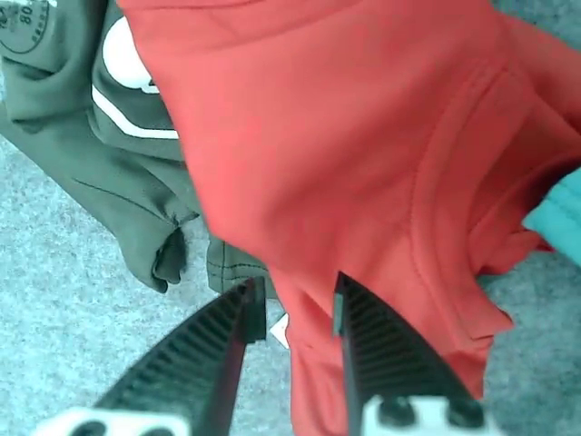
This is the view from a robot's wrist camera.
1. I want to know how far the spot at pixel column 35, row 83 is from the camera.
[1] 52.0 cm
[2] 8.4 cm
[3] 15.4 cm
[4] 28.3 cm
[3]
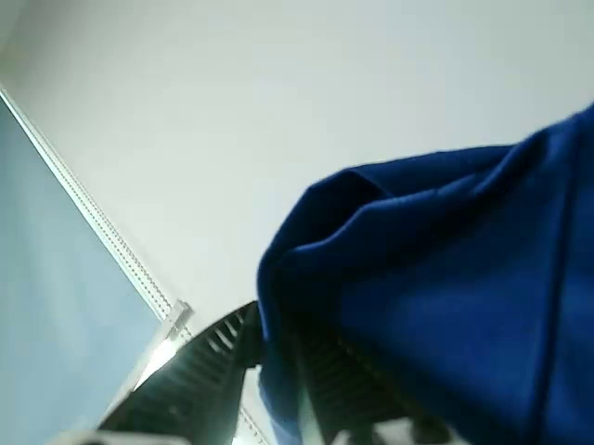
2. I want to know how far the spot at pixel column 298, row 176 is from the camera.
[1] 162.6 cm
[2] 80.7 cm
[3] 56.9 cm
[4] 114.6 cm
[3]
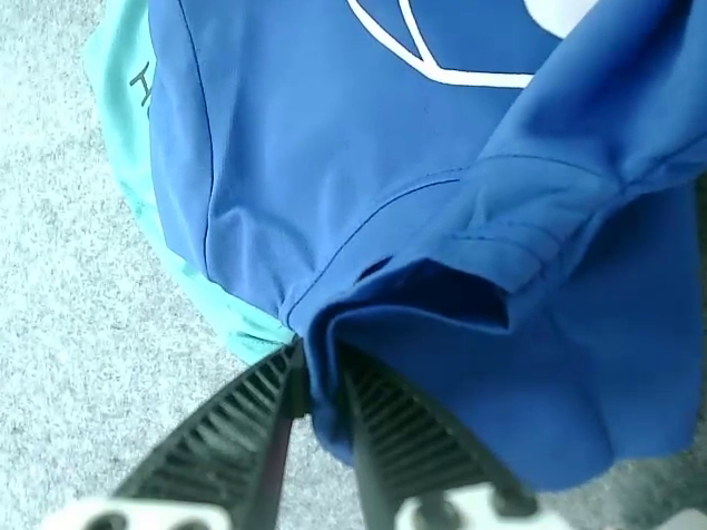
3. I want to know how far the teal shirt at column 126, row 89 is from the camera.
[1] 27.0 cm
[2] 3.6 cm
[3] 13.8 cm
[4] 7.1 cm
[1]
